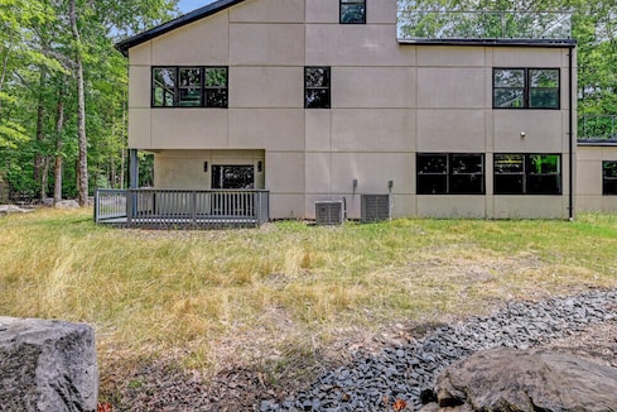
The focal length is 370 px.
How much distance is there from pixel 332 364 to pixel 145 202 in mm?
10292

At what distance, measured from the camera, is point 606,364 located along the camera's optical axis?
128 inches

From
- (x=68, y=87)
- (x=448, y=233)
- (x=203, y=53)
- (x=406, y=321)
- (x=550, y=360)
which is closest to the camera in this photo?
(x=550, y=360)

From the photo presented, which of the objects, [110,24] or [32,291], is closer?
[32,291]

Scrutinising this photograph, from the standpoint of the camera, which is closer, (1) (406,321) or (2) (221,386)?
(2) (221,386)

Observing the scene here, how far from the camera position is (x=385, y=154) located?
12967 mm

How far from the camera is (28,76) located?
2045 centimetres

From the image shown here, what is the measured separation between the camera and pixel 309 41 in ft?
41.5

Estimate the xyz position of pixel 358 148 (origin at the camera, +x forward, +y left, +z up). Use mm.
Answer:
(12937, -1785, 2041)

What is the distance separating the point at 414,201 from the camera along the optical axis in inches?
516

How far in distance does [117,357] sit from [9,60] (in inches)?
878

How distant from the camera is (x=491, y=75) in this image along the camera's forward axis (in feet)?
42.0

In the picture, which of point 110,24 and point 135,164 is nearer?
point 135,164

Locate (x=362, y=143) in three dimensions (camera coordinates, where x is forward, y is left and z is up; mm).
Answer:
(12931, -1920, 2220)

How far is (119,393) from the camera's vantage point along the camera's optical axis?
2.97 metres

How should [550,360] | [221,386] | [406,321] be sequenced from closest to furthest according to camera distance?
[550,360] → [221,386] → [406,321]

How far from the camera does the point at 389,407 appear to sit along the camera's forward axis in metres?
2.76

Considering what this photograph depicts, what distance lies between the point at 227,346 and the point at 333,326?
1.13m

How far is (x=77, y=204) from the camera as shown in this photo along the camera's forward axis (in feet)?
62.4

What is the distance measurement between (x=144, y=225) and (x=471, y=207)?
10947 mm

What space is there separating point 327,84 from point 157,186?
744 centimetres

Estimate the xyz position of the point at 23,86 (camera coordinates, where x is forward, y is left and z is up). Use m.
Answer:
(22.70, 17.43, 7.33)

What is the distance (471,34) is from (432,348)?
1301 centimetres
